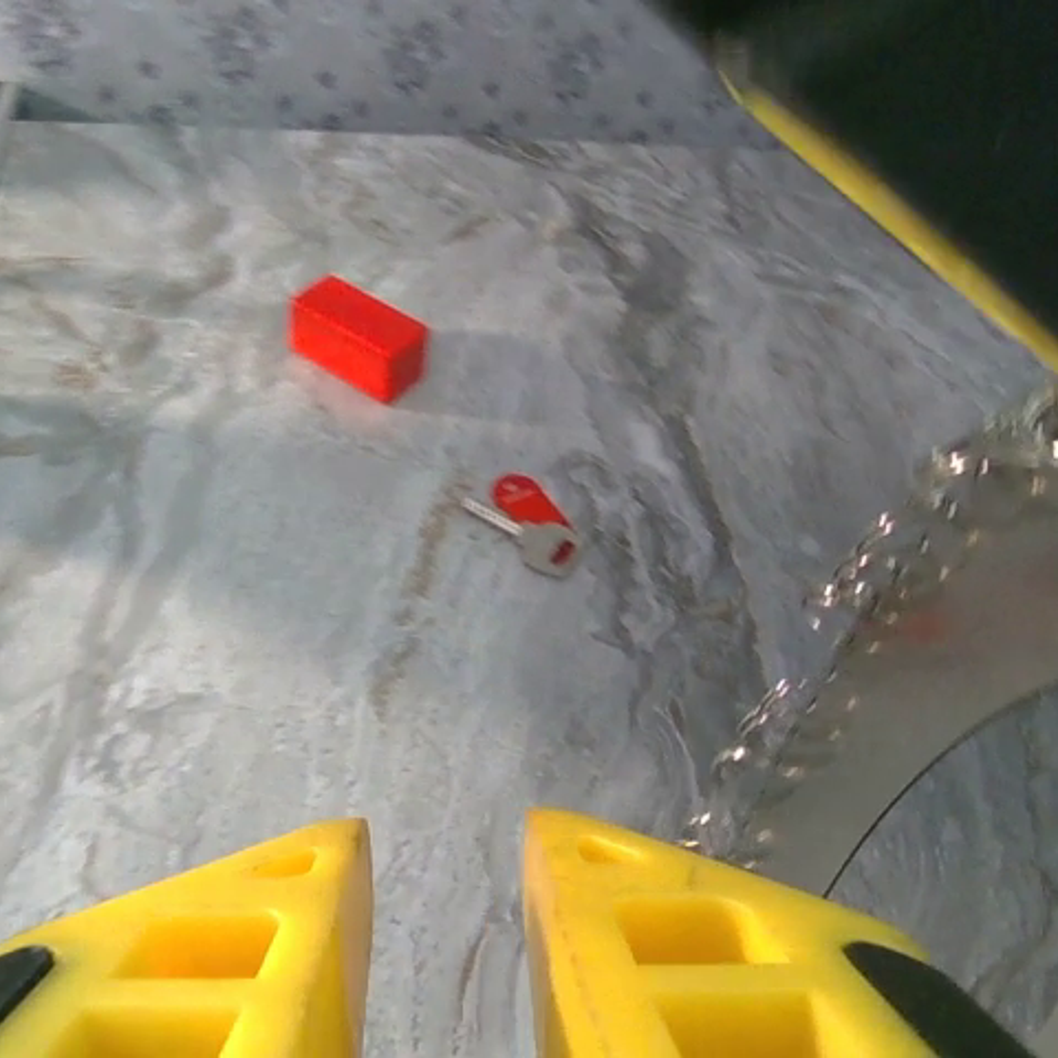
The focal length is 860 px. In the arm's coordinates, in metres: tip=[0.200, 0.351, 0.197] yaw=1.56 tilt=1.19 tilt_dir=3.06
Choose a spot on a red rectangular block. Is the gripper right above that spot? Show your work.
Red rectangular block: pixel (355, 338)
Spot straight below the gripper: below the picture
Offset right in the picture ≈ -0.015 m
Offset up in the picture ≈ 0.283 m
Picture right, in the arm's axes = (cos(yaw), sin(yaw)) = (cos(1.56), sin(1.56)) = (0.011, 1.000)
Picture up, in the arm's axes = (-sin(yaw), cos(yaw)) = (-1.000, 0.011)
Move = offset right × picture right + offset up × picture up = -0.015 × (0.011, 1.000) + 0.283 × (-1.000, 0.011) = (-0.283, -0.012) m
Goal = tip + move = (0.200, 0.351) + (-0.283, -0.012) = (-0.083, 0.339) m
Length of the move = √((-0.283)² + (-0.012)²) = 0.283 m
Lined up (within 0.02 m)? 0.283 ≥ 0.02, so no
